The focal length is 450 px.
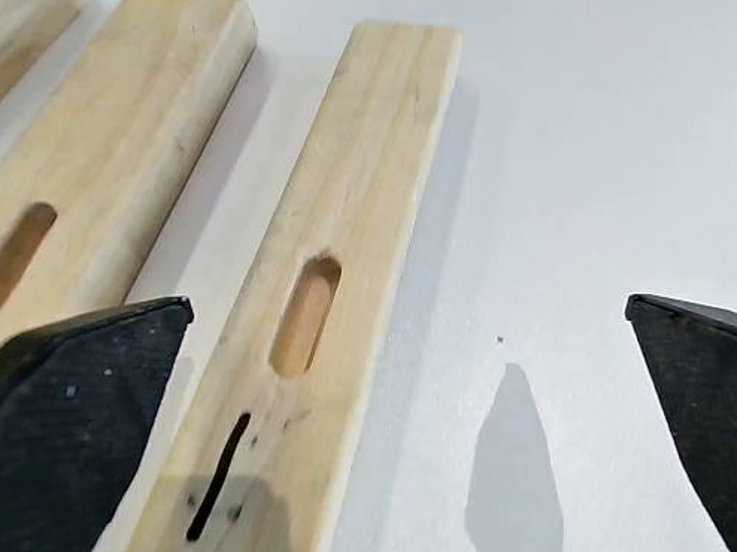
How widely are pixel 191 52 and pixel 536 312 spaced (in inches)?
5.80

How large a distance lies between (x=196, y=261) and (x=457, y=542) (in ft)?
0.369

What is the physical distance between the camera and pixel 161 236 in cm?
15.6

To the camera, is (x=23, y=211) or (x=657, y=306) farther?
(x=23, y=211)

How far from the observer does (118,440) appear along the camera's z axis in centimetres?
7.9

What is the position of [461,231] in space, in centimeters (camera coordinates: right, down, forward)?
(3.3, -1.5, 15.5)

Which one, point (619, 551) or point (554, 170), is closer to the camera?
point (619, 551)

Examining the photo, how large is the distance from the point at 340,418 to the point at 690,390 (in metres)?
0.072

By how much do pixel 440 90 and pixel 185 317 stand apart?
4.31 inches

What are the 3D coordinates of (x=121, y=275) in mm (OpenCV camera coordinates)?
(-73, 0, 141)

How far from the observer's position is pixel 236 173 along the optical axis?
0.164 m

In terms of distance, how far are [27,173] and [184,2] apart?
84 mm

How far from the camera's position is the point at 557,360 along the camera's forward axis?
0.445ft

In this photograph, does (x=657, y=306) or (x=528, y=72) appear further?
(x=528, y=72)

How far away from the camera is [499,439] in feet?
0.415

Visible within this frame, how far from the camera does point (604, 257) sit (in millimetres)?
151

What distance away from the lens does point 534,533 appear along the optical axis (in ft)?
0.382

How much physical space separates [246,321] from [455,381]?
0.062m

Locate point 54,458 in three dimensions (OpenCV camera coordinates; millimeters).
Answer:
(-43, 25, 66)

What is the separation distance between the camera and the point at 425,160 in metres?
0.142

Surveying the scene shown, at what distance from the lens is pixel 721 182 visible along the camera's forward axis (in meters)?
0.163

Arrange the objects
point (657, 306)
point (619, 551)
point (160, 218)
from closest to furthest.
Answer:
point (657, 306)
point (619, 551)
point (160, 218)

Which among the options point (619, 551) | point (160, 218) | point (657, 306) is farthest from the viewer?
point (160, 218)
